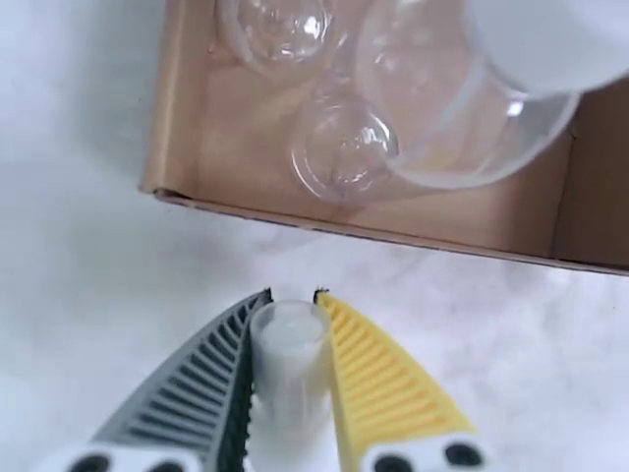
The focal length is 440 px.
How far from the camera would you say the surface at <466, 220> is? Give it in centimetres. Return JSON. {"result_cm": 18.1}
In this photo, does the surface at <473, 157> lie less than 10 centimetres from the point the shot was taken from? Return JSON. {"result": false}
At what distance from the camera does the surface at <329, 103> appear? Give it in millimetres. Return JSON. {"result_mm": 172}
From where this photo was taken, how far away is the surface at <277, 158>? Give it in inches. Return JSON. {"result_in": 6.7}
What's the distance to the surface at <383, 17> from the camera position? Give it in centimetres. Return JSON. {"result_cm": 17.4}
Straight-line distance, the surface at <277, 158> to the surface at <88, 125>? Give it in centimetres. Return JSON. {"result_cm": 6.7}
